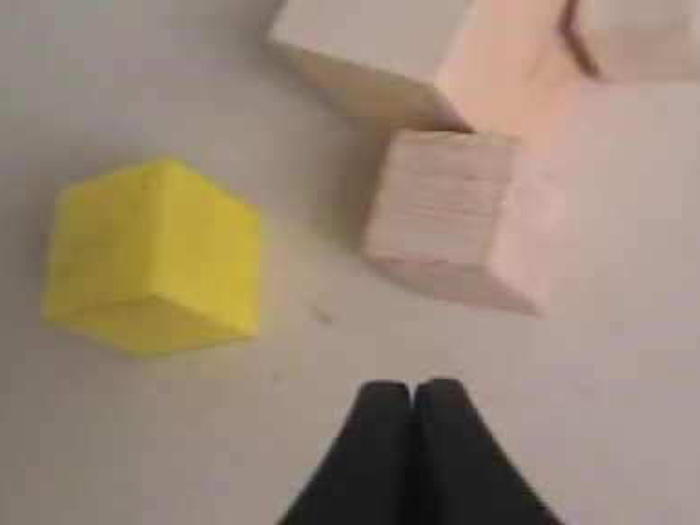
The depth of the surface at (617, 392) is 299 mm.
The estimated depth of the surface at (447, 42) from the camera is 283 mm.
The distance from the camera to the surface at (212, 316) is 369 mm.
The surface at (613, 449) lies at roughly 293 mm from the camera.
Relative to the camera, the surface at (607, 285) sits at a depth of 313 mm.
